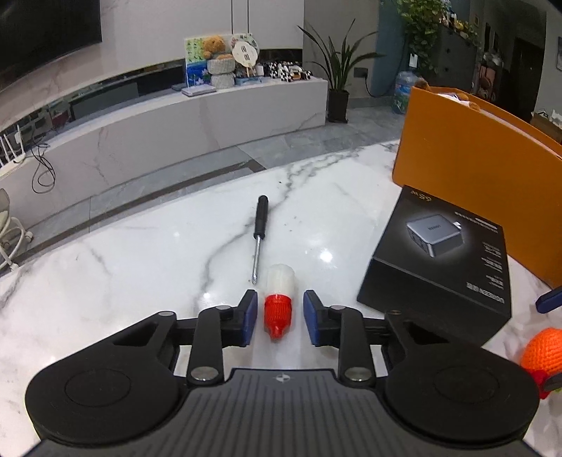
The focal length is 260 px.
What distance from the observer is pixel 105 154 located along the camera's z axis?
0.94 metres

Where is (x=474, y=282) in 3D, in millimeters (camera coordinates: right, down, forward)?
(119, 30, 129)

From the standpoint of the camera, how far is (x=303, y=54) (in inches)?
57.00

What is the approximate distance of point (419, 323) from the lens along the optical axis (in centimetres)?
8.3

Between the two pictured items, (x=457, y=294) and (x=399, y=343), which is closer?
(x=399, y=343)

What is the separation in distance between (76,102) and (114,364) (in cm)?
148.7

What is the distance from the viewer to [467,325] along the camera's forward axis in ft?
0.42

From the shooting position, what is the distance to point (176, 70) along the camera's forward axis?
1.14 meters

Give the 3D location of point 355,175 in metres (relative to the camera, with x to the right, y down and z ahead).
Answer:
(0.089, -0.073, 0.308)

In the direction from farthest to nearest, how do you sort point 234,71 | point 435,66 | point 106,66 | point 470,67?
1. point 470,67
2. point 435,66
3. point 234,71
4. point 106,66

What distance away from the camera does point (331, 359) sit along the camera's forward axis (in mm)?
149

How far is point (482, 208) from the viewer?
0.694ft

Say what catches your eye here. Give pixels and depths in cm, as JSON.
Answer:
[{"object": "long TV bench", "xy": [197, 120], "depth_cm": 112.2}, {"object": "black-handled screwdriver", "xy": [259, 230], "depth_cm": 22.1}]

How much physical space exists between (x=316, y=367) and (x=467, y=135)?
0.24 m

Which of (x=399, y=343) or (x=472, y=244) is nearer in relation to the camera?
(x=399, y=343)

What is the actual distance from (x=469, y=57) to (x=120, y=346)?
3524mm

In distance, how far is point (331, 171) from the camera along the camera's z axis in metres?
0.32

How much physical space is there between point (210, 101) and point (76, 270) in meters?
1.14
